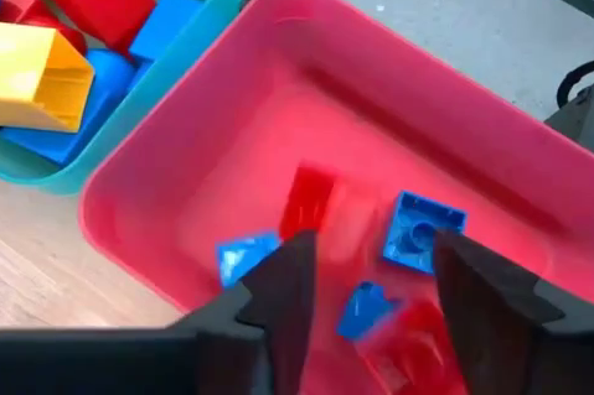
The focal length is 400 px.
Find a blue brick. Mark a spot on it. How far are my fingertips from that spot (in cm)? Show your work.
Where the fingertips would meet: pixel (375, 243), depth ≈ 10.9 cm
Blue brick: pixel (423, 216), depth ≈ 18.2 cm
Forward = object depth − fingertip depth = 18.2 − 10.9 = 7.3 cm
Right of the fingertips ≈ 2.9 cm
Down from the fingertips ≈ 0.0 cm
Straight-line distance = √(forward² + right² + down²) = √(7.3² + 2.9² + 0.0²) = 7.9 cm
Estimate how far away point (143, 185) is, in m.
0.153
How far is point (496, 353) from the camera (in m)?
0.071
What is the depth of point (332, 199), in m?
0.175
